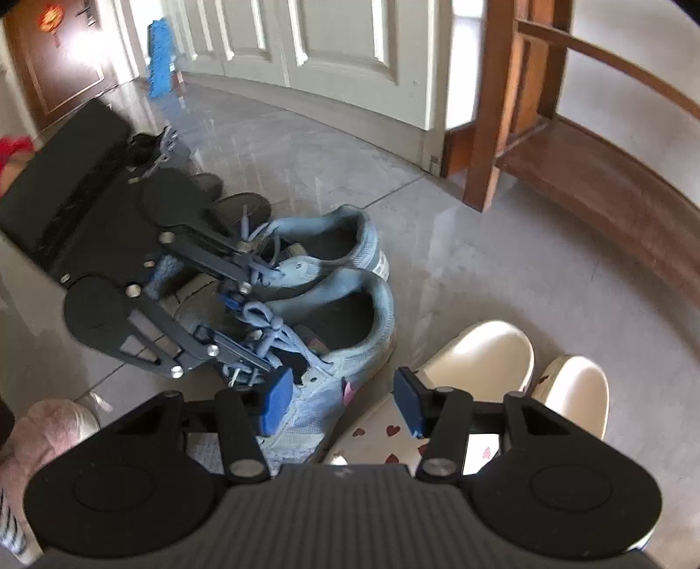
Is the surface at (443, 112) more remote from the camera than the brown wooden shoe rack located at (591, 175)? Yep.
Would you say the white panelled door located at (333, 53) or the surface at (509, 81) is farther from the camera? The white panelled door located at (333, 53).
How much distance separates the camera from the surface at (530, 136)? 0.402 m.
